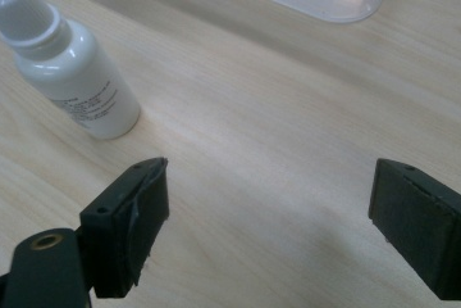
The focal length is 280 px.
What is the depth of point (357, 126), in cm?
14.2
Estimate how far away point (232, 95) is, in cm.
15.1
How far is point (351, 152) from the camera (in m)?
0.14
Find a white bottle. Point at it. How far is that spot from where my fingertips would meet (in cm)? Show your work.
Where the fingertips would meet: at (264, 170), depth ≈ 11.2 cm
White bottle: at (63, 63), depth ≈ 9.8 cm
Ahead = object depth − fingertip depth = 9.8 − 11.2 = -1.4 cm
Right of the fingertips ≈ -7.3 cm
Down from the fingertips ≈ -3.9 cm
Total distance = √(ahead² + right² + down²) = √((-1.4)² + (-7.3)² + (-3.9)²) = 8.4 cm
